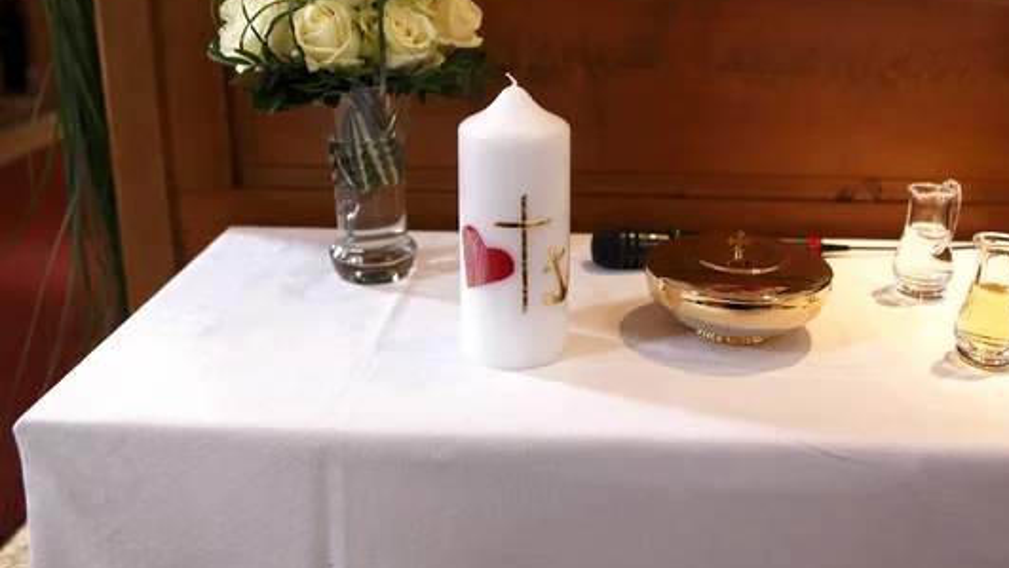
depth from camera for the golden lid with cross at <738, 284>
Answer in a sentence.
I'd say 1.080 metres.
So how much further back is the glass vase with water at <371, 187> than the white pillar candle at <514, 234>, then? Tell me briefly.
By about 0.165 metres.
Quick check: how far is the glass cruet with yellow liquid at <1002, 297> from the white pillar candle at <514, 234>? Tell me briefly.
Around 0.377 metres.
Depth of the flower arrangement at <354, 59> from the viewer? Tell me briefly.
1.103 metres or so.
